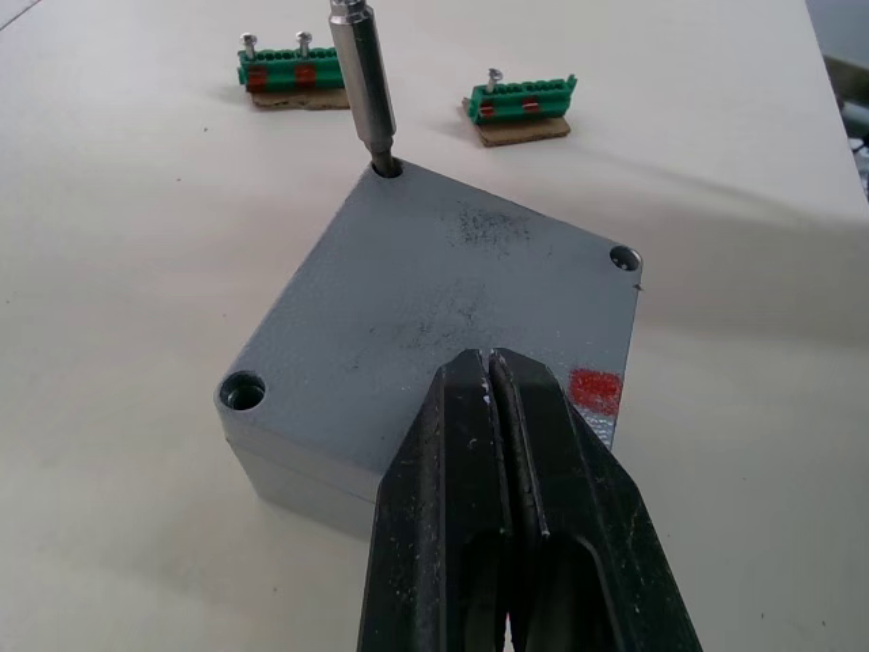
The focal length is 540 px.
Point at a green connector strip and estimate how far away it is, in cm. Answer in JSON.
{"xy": [530, 101], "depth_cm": 21.4}
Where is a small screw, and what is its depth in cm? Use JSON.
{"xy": [303, 37], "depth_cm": 19.8}
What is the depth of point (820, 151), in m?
0.250
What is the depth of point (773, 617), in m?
0.132
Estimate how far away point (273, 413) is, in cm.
8.9
